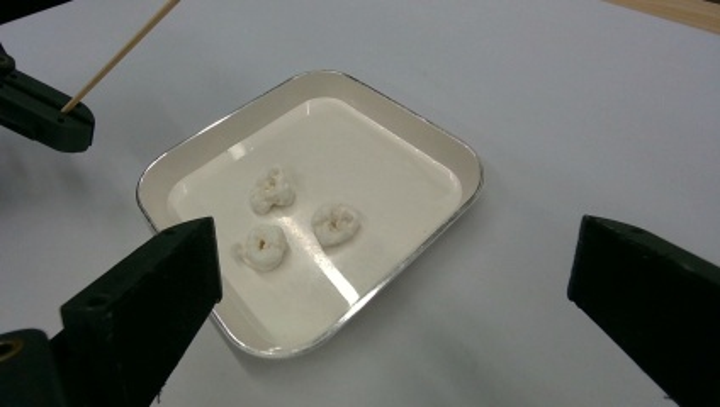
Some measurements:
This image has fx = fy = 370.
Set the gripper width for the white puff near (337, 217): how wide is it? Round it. 1 inch
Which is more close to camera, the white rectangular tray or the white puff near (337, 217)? the white puff
